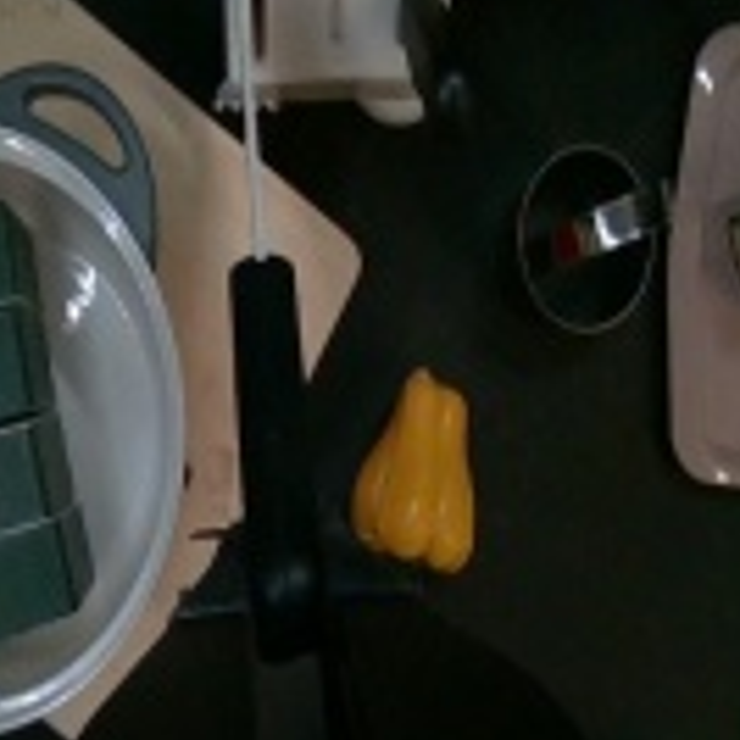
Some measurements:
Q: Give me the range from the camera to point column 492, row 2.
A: Maybe 39.2cm.
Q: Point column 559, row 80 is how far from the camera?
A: Point column 559, row 80 sits about 39.5cm away.
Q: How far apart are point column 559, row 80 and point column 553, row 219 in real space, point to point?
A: Roughly 4.6cm.
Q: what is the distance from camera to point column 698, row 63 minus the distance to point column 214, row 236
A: Point column 698, row 63 sits 12.4cm further back.
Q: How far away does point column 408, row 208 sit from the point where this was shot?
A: 38.6cm or so.
